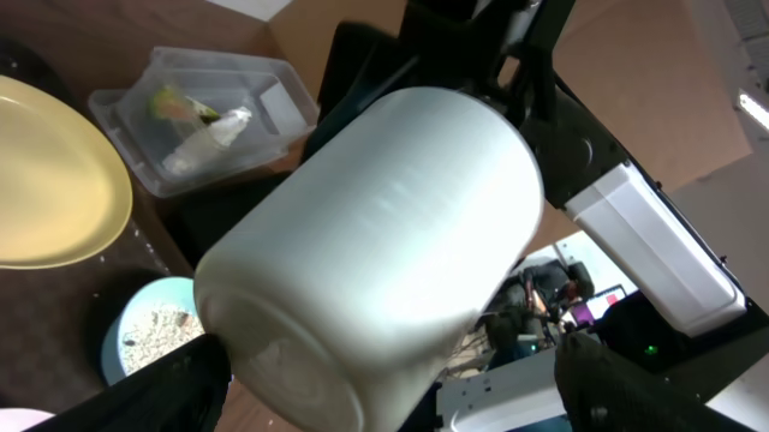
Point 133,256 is 0.0 centimeters above the tabletop.
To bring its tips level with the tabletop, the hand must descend 31.9 centimeters.
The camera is 37.0 centimeters above the tabletop.
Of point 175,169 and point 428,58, point 428,58 is higher.
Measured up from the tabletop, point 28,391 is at 0.0 centimeters.
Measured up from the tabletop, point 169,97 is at 7.7 centimeters.
